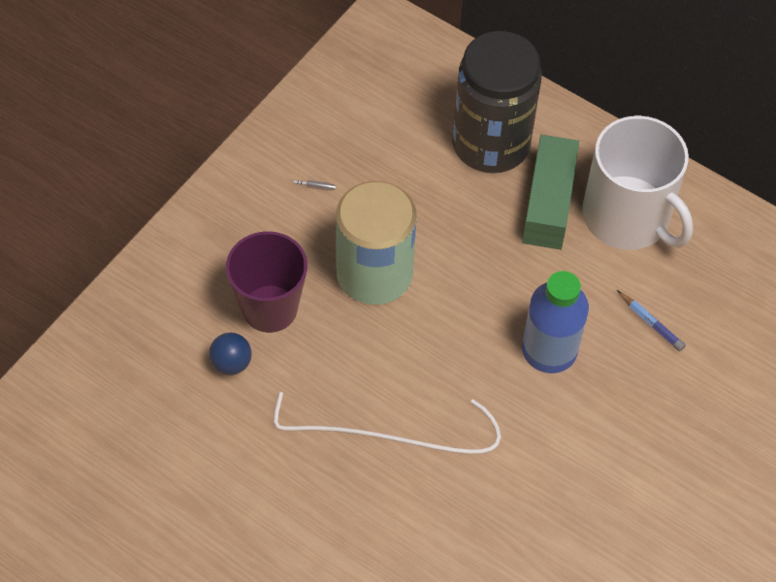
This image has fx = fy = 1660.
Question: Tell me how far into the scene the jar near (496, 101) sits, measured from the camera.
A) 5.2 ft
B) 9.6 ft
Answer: A

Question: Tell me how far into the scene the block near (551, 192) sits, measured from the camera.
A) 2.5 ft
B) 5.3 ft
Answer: B

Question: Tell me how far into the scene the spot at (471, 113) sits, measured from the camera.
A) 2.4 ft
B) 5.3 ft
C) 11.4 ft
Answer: B

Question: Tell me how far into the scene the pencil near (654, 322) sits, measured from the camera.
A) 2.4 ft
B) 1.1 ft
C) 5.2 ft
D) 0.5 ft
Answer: C

